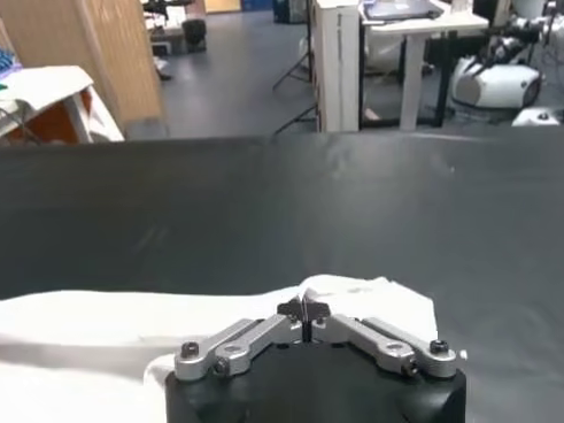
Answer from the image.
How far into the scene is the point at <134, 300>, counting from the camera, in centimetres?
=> Depth: 34 centimetres.
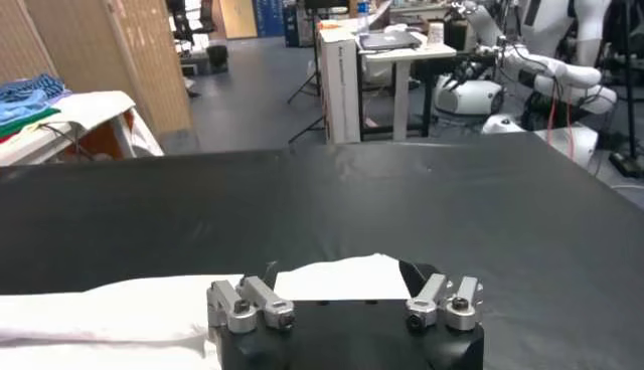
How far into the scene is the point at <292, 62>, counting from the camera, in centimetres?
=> Depth: 501 centimetres.
